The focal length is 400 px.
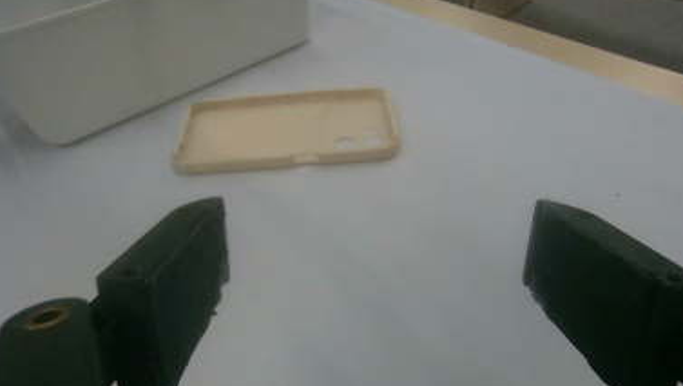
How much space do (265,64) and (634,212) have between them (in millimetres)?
322

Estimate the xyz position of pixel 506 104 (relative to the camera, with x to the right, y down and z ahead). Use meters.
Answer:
(0.133, -0.072, 0.317)

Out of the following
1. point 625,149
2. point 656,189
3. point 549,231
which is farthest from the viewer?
point 625,149

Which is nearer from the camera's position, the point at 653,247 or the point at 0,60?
the point at 653,247

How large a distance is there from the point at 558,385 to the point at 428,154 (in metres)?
0.160

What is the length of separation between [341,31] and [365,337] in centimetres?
33.3

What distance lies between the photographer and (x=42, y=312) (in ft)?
0.202

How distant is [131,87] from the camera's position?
31.5 centimetres

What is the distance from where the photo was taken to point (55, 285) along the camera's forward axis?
22.7cm

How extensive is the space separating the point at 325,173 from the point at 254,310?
0.108 metres

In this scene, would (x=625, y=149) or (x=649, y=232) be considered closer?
(x=649, y=232)

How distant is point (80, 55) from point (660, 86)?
0.480m

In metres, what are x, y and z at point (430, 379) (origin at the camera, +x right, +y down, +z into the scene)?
(0.041, 0.086, 0.181)

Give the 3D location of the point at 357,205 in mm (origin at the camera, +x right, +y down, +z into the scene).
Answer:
(11, 8, 255)

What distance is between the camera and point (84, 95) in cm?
29.7

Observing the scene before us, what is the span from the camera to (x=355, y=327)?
0.658ft

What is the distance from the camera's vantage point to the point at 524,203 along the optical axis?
0.810 ft

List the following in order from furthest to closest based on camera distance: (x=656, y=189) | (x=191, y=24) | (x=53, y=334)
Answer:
(x=191, y=24) > (x=656, y=189) > (x=53, y=334)

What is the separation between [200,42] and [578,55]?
0.366 metres

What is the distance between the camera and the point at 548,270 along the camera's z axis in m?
0.088

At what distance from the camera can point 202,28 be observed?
326mm

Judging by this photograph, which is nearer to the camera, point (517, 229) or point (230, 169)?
point (517, 229)

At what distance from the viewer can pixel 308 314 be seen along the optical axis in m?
0.207
